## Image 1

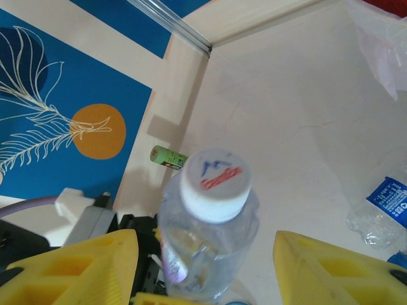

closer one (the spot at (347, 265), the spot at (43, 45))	spot at (347, 265)
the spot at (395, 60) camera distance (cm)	17.2
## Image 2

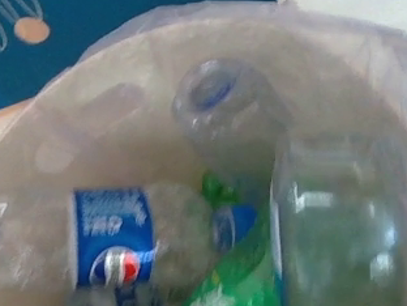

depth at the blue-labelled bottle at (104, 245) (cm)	26.4
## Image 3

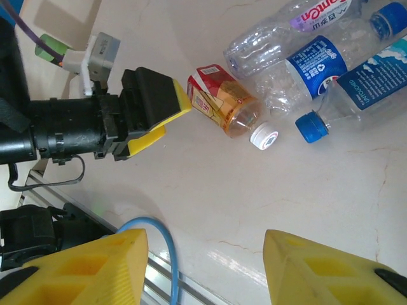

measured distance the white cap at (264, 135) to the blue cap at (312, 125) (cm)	5.1
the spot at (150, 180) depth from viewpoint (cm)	41.8
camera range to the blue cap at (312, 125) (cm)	25.7
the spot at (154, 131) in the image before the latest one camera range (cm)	35.7
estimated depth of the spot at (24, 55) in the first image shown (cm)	59.0
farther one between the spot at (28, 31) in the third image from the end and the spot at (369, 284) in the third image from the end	spot at (28, 31) in the third image from the end
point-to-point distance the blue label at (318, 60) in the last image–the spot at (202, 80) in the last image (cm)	13.5
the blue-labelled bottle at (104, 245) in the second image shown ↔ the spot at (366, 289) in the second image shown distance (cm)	13.3
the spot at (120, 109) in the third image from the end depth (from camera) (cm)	74.7
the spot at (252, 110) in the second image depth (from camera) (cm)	27.6
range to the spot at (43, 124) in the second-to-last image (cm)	31.4
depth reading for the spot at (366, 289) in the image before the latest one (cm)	18.5
